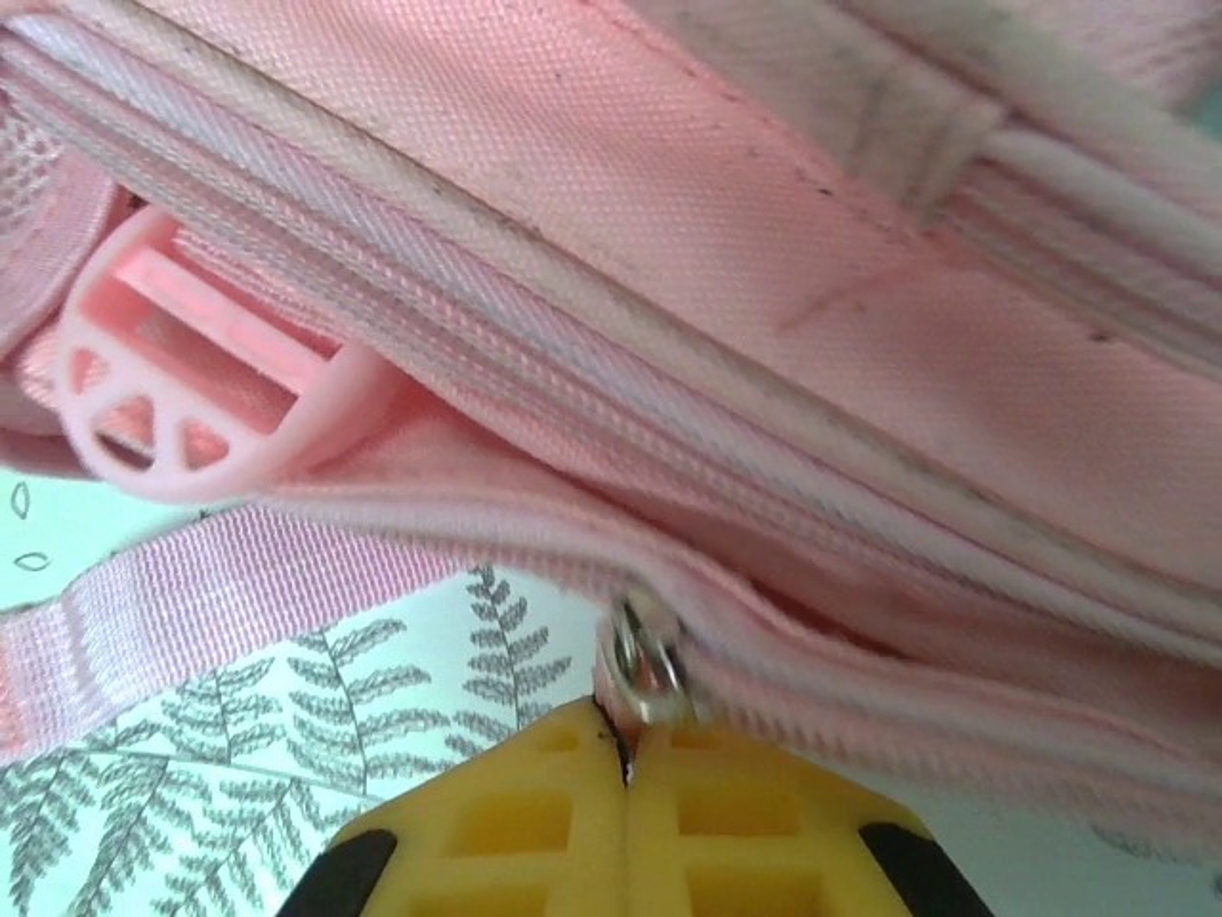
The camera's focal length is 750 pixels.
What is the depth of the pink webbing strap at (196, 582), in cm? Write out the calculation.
Real size ≈ 2.6 cm
Opposite edges: (174, 529), (229, 659)
Size in the image = √((229 − 174)² + (659 − 529)²) = 141 px
Depth = focal length × real size ÷ size in the image = 750 × 2.6 ÷ 141 = 13.8 cm
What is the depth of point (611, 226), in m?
0.075
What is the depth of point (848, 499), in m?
0.078
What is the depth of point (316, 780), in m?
0.126
